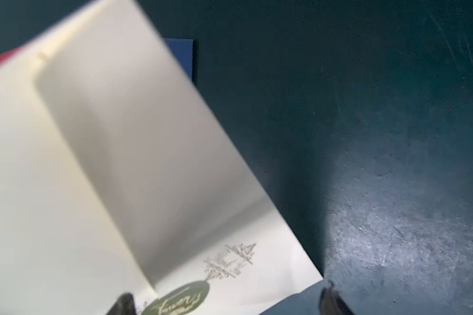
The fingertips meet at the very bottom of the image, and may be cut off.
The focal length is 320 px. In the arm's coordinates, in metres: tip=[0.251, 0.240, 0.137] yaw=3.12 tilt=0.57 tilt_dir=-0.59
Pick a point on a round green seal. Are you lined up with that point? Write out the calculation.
Round green seal: pixel (174, 304)
Going straight down, the gripper lands at: (316, 186)
Error right in the image ≈ -0.036 m
Error up in the image ≈ -0.026 m
Image right, in the arm's axes = (cos(yaw), sin(yaw)) = (cos(3.12), sin(3.12)) = (-1.000, 0.022)
Image up, in the arm's axes = (-sin(yaw), cos(yaw)) = (-0.022, -1.000)
Move = error right * image right + error up * image up = -0.036 * (-1.000, 0.022) + (-0.026) * (-0.022, -1.000) = (0.037, 0.025) m
New position = tip + move = (0.251, 0.240) + (0.037, 0.025) = (0.288, 0.265) m
Distance to move = sqrt(0.037^2 + 0.025^2) = 0.045 m
Lined up (within 0.02 m)? 0.045 >= 0.02, so no
